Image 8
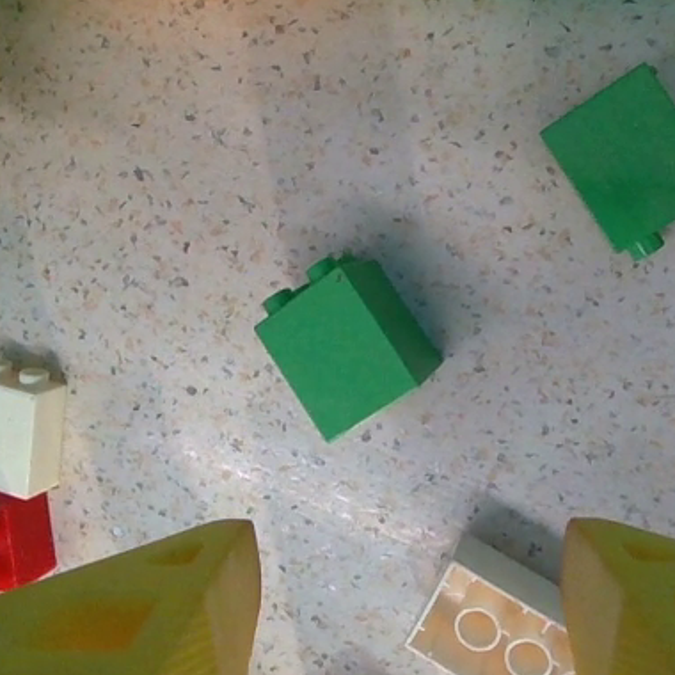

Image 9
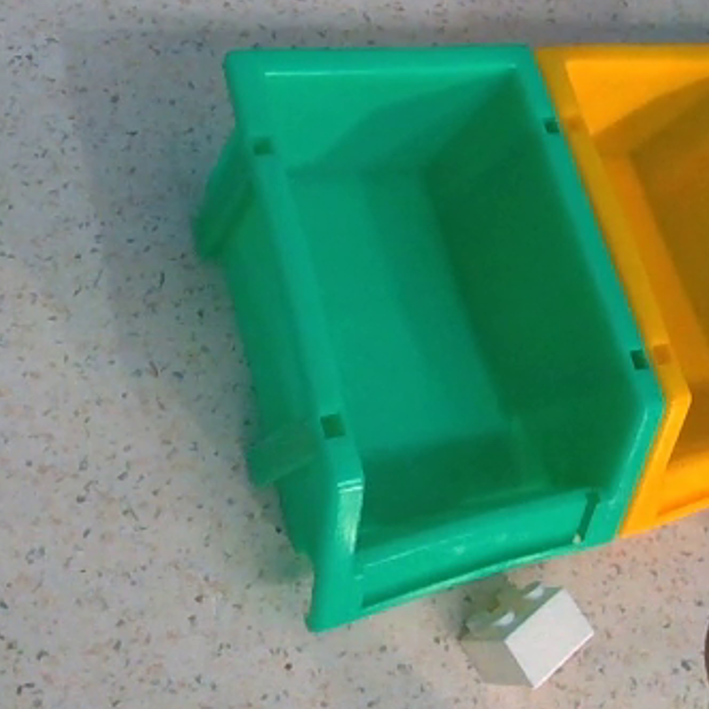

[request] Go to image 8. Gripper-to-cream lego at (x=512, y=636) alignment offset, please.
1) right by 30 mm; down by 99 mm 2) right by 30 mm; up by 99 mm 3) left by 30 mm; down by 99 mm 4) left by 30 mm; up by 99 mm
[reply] 1) right by 30 mm; down by 99 mm
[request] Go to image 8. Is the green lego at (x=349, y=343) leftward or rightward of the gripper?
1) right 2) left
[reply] 2) left
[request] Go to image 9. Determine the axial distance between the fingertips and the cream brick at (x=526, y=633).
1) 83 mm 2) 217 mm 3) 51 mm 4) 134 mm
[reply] 4) 134 mm
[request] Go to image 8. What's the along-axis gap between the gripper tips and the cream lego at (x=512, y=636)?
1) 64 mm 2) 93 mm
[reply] 1) 64 mm
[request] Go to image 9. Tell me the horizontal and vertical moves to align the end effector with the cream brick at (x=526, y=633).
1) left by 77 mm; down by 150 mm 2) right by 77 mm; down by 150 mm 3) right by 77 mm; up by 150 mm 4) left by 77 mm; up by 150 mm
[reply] 2) right by 77 mm; down by 150 mm
